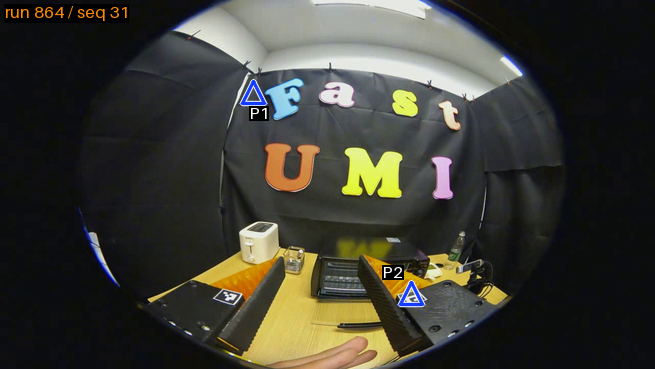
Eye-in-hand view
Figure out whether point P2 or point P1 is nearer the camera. Point P2
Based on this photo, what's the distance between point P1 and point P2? Roughly 1224mm
